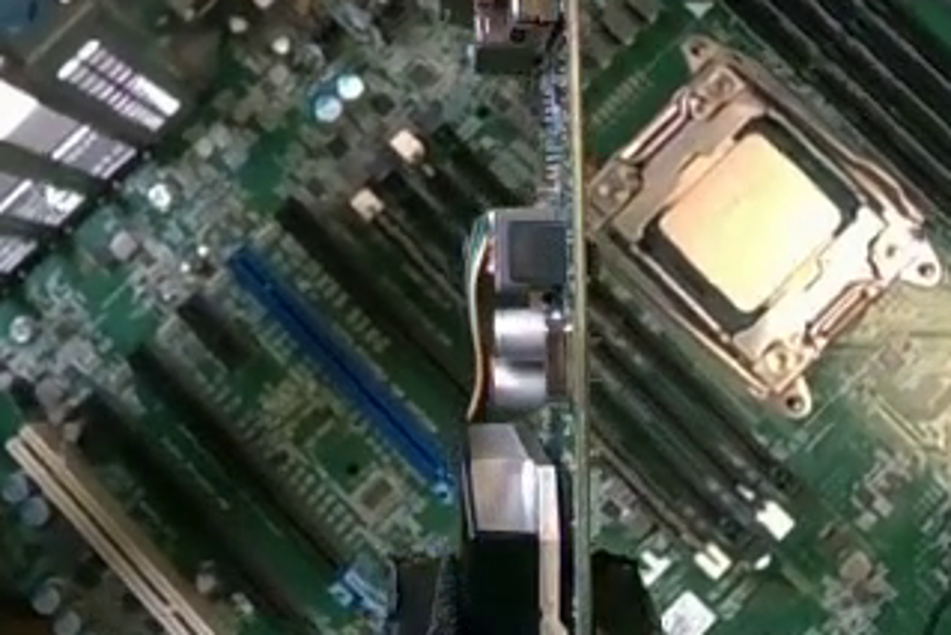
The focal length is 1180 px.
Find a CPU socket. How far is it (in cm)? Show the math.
Location: (758, 222)
Edge pixels: (648, 125), (857, 316)
Apparent size = sqrt((857 - 648)**2 + (316 - 125)**2) = 283 px
Real size ~ 8.3 cm
Depth = focal length * real size / apparent size = 1180 * 8.3 / 283 = 34.6 cm
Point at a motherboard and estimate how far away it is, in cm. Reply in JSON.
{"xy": [904, 341], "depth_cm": 34.4}
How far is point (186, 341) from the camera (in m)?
0.356
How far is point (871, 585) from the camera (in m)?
0.336
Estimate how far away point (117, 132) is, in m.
0.330
